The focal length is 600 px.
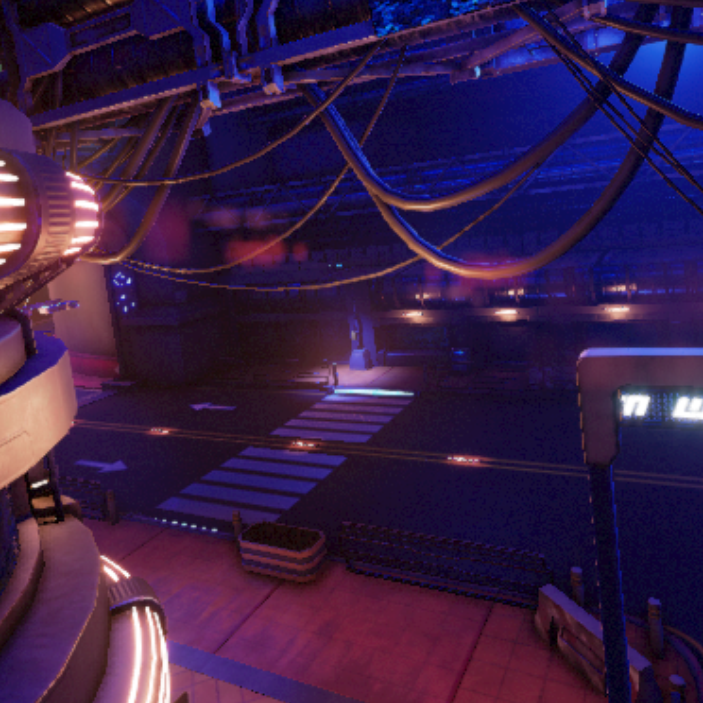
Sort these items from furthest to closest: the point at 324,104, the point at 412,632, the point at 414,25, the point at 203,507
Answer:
1. the point at 203,507
2. the point at 412,632
3. the point at 324,104
4. the point at 414,25

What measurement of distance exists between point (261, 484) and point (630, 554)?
1165 cm

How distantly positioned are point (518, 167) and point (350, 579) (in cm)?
1163

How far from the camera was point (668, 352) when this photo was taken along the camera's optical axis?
520 centimetres

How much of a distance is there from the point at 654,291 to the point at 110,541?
2350 centimetres

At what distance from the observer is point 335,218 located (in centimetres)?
3289

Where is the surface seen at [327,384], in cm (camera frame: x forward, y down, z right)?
(3173, 146, -120)

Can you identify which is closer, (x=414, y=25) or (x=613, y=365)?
(x=613, y=365)

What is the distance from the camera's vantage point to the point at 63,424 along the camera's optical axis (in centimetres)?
571

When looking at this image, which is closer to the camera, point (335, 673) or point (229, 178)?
point (335, 673)

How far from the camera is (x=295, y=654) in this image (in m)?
13.3

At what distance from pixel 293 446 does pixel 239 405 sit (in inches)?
280

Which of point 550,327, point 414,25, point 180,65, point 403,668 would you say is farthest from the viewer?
point 550,327

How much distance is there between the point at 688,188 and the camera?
2465cm

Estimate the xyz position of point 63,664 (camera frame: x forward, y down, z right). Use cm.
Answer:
(546, 250, -237)

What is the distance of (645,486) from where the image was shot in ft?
60.0

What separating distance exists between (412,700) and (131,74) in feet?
38.6

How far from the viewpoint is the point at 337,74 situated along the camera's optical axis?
24.9ft

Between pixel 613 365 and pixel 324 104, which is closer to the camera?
pixel 613 365

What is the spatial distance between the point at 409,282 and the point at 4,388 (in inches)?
1106

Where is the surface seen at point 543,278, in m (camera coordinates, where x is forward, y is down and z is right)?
(28.69, -3.65, 9.21)

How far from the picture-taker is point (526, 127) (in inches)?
1459

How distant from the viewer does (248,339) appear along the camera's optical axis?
3865 cm
